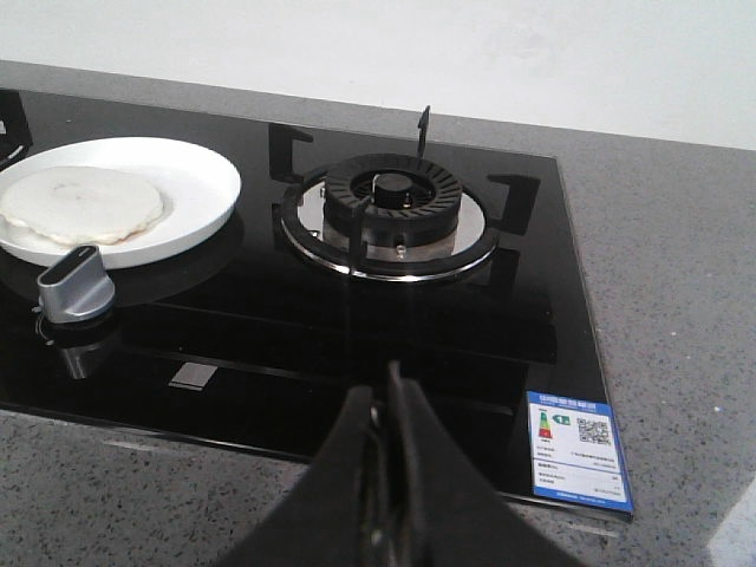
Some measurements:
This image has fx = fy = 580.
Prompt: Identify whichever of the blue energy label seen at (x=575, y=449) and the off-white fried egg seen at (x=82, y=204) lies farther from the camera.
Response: the off-white fried egg

